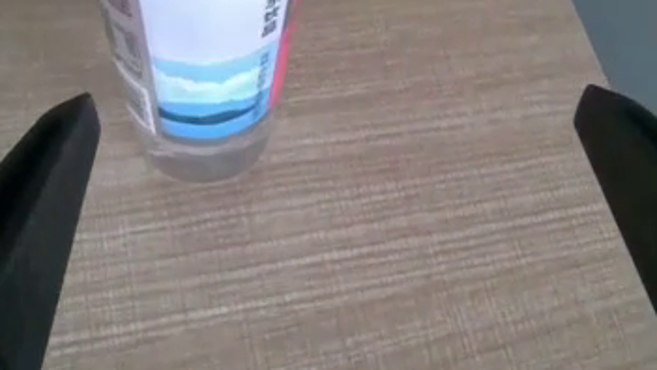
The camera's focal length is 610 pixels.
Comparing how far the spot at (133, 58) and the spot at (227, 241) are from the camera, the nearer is the spot at (133, 58).
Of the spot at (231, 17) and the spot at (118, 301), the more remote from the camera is the spot at (118, 301).
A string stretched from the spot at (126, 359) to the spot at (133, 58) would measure 10.4 cm.
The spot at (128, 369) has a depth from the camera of 20.0 cm.
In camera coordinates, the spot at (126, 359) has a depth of 20.1 cm.
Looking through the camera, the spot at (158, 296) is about 20.9 cm away.
